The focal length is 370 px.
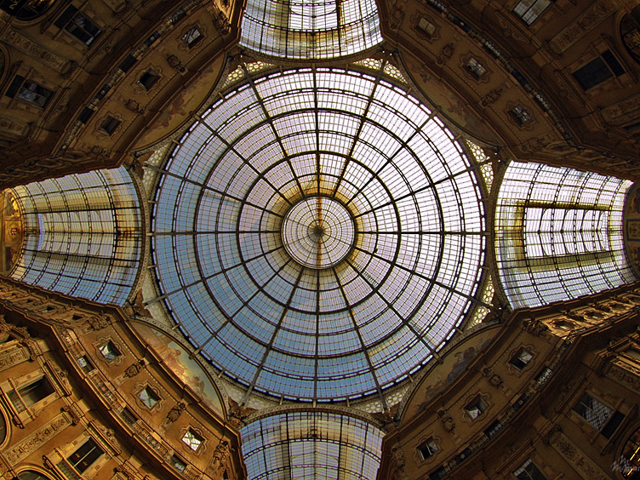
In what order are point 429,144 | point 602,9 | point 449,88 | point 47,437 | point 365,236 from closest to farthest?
point 602,9 → point 47,437 → point 449,88 → point 429,144 → point 365,236

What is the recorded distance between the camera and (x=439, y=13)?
1956cm

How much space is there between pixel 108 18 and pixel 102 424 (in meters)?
21.7

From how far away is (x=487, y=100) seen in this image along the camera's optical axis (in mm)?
21813

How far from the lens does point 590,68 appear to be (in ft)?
57.6

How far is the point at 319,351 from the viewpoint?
35.3 m

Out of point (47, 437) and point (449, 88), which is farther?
point (449, 88)

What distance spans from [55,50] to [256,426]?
1134 inches

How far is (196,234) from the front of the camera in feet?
107

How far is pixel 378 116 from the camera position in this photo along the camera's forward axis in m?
29.8

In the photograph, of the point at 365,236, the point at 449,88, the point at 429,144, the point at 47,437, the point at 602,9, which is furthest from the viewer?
the point at 365,236

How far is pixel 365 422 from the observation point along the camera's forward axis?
99.8ft

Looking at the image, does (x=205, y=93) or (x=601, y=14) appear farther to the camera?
(x=205, y=93)

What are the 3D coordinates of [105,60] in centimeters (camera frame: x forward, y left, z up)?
(1887, 1091, 908)

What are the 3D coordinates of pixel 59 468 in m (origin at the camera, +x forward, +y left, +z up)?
(18.42, 12.94, -11.34)

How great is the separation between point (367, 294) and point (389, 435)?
40.1 ft

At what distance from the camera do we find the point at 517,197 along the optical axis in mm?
29428

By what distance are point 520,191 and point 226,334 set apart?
27.4 metres

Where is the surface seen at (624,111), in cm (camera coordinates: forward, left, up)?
(1757, -1418, 597)

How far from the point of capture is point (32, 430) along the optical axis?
18365mm

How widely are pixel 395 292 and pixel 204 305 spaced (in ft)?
56.6

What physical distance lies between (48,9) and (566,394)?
102 ft

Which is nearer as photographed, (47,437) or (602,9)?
(602,9)
